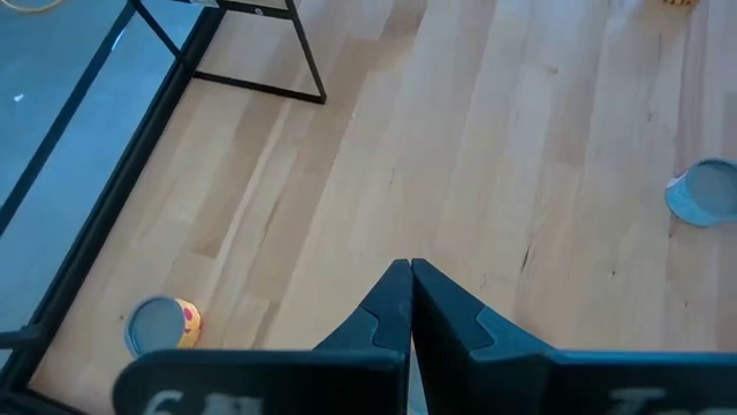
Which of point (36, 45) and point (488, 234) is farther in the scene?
point (36, 45)

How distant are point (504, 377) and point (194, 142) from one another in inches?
20.42

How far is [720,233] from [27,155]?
2.211 m

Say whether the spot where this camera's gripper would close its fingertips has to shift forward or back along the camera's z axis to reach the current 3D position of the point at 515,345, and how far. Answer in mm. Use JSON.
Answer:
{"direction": "back", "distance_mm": 50}

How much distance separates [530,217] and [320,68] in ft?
1.080

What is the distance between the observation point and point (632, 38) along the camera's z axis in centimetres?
47.3

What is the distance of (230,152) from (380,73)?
0.221 metres

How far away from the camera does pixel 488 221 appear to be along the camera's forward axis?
0.415 metres

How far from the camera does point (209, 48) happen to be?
0.536 m

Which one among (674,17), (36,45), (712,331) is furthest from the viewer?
(36,45)

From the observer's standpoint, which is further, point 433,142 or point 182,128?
point 182,128

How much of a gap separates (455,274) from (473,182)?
110mm

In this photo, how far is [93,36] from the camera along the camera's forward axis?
69.73 inches

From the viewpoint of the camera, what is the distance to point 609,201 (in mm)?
409

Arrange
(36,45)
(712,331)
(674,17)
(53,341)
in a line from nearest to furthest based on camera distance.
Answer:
(712,331) → (53,341) → (674,17) → (36,45)

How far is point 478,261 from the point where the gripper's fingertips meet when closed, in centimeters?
31.3

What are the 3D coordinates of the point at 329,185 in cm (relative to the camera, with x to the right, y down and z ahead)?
(-5.0, -3.2, 44.8)

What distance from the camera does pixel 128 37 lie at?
1.747 metres

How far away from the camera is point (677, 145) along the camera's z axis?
42.2 cm

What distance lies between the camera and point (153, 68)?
1.668m

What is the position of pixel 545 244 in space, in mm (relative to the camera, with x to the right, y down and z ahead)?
(187, 36, 401)

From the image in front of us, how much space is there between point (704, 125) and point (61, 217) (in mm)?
1928

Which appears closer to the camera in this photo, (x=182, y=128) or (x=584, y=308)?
(x=584, y=308)

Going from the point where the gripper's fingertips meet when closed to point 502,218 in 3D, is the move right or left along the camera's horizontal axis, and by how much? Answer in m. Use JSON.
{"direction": "right", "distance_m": 0.136}

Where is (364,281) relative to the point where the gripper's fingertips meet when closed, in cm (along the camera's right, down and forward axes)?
(-1.8, 5.8, 29.8)

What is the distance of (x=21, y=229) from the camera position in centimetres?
146.9

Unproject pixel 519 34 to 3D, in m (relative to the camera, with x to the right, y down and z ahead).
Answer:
(0.198, -0.236, 0.492)
